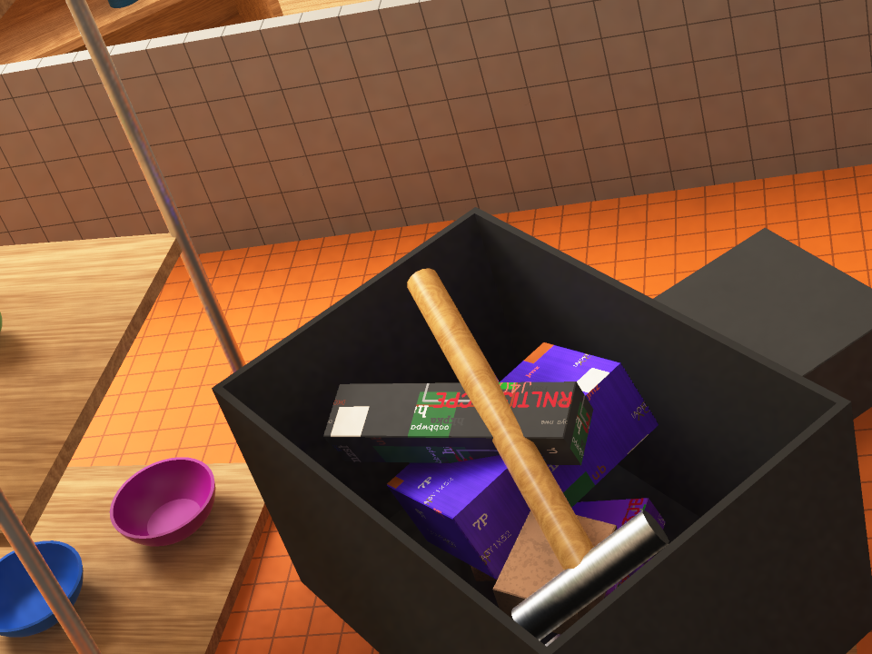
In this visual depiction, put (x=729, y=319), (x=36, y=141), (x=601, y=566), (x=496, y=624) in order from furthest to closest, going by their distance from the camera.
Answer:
(x=36, y=141)
(x=729, y=319)
(x=601, y=566)
(x=496, y=624)

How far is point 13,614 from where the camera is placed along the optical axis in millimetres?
1312

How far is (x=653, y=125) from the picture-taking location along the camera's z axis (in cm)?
151.8

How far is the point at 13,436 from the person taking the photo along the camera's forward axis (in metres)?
1.07

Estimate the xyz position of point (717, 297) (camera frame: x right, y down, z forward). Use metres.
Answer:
(0.235, -0.025, 1.298)

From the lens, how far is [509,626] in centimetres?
90.2

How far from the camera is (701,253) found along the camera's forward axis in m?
1.48

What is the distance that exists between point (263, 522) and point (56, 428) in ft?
1.02

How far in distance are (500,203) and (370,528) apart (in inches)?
25.60

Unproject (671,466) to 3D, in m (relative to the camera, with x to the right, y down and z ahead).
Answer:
(0.184, 0.109, 1.209)

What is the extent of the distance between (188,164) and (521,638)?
0.86m

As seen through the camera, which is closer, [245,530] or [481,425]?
[481,425]

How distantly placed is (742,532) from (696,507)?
26.5cm

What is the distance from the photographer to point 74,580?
1.31 meters

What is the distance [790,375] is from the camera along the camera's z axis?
3.286 ft

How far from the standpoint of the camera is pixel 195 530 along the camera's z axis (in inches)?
52.13

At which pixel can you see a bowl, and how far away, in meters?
[25, 598], 1.323 meters

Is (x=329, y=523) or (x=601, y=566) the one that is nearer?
(x=601, y=566)
